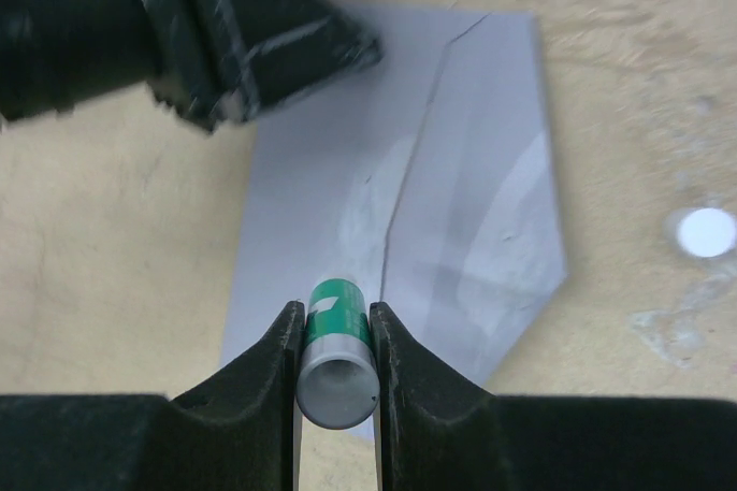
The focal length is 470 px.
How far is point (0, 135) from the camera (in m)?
0.311
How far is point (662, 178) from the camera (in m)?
0.202
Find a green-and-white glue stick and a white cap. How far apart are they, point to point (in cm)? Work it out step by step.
Green-and-white glue stick: pixel (336, 379), depth ≈ 11.0 cm
White cap: pixel (706, 228), depth ≈ 18.1 cm
Gap across the image ≈ 15.0 cm
Depth gap = 18.1 - 11.0 = 7.1 cm
Distance = √(gap across the image² + depth gap²) = √(15.0² + 7.1²) = 16.6 cm
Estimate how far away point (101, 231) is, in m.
0.294
